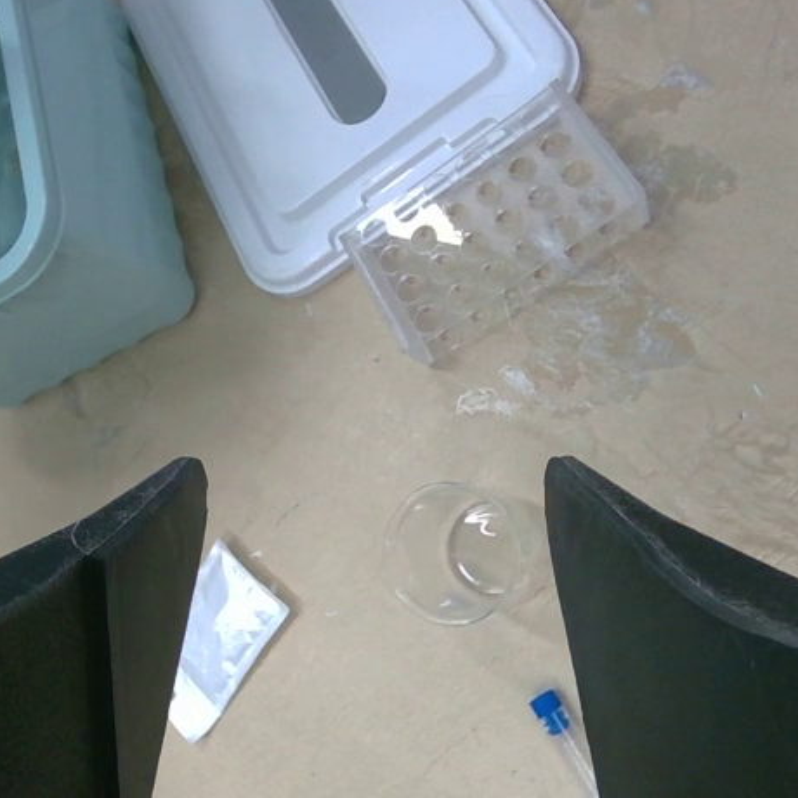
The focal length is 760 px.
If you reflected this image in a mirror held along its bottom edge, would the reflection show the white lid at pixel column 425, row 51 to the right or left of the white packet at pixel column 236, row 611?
right

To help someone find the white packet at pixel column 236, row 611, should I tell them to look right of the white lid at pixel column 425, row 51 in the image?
no

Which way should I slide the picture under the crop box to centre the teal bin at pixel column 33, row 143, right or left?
right

